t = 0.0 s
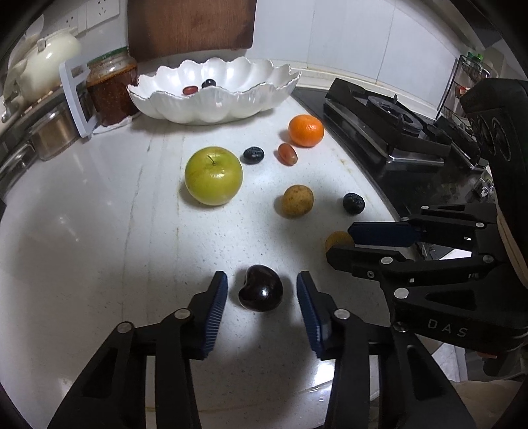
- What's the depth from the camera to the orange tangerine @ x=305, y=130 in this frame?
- approximately 219 mm
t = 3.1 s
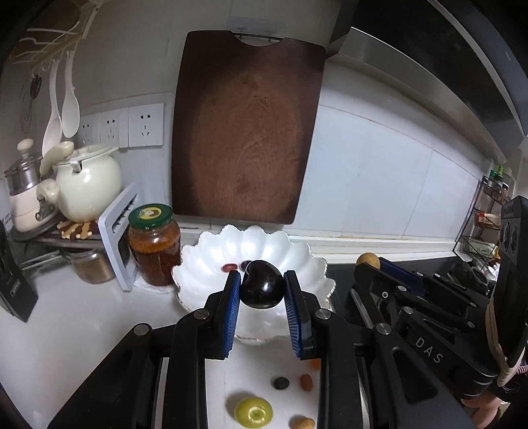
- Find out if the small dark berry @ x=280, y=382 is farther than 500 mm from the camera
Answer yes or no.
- no
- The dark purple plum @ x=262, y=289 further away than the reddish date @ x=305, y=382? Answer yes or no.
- no
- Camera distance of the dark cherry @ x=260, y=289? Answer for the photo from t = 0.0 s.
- approximately 113 mm
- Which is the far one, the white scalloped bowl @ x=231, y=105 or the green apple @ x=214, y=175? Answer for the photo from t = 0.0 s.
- the white scalloped bowl
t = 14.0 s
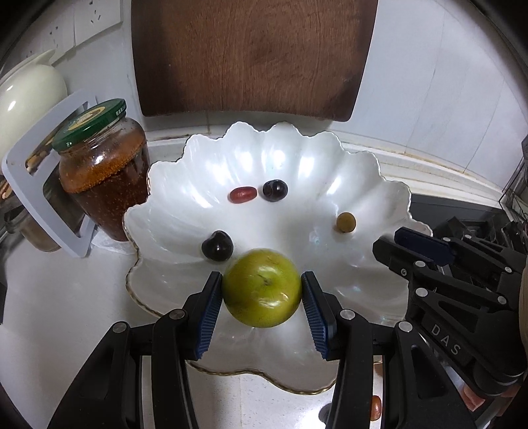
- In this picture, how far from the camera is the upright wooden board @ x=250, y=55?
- approximately 160 mm
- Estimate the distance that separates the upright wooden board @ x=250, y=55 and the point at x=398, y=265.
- approximately 235 mm
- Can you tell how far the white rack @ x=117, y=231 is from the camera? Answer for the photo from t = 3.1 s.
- approximately 284 mm
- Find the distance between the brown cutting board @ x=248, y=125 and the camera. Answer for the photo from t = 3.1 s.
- approximately 341 mm
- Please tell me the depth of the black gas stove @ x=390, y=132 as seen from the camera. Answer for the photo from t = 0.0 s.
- approximately 218 mm
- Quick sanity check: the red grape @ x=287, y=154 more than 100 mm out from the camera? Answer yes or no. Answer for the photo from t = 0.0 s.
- yes
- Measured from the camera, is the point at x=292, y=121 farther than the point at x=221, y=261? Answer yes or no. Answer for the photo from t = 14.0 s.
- yes
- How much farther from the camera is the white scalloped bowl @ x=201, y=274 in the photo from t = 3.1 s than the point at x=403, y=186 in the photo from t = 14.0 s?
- 190 mm
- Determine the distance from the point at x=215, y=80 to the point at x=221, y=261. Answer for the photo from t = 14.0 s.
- approximately 196 mm
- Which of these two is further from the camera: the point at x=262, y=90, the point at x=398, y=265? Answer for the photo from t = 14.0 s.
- the point at x=262, y=90
